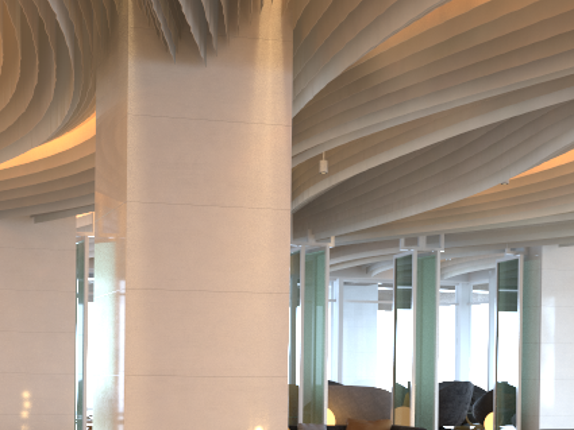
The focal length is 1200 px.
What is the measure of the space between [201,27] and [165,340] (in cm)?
222

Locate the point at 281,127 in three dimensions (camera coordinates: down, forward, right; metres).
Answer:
(-0.64, 9.10, -0.05)

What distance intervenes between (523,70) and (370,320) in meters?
18.9

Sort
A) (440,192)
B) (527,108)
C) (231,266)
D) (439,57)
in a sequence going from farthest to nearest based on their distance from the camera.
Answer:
(440,192), (527,108), (439,57), (231,266)

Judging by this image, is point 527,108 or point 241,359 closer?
point 241,359

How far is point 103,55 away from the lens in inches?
382

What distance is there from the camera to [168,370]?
858 centimetres

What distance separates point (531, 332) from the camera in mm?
20861

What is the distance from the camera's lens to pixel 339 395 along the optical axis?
884 inches

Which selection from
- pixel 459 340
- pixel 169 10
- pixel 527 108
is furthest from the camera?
pixel 459 340

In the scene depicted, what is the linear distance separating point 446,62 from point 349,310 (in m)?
18.3

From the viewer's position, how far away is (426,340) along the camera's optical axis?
67.5 ft

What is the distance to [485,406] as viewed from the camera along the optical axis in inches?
969

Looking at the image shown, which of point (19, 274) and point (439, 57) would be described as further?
point (19, 274)

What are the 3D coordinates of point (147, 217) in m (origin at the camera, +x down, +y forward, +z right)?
(0.02, 8.68, -1.00)

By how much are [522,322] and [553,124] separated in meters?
9.36

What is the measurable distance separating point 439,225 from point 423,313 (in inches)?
105

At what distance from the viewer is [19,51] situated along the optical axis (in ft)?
31.0

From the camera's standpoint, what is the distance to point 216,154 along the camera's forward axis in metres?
8.91

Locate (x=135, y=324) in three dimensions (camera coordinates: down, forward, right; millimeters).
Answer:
(778, 8544, -1085)

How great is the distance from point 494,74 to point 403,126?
8.36 feet

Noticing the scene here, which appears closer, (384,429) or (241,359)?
(241,359)

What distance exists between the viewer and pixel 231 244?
29.1 ft
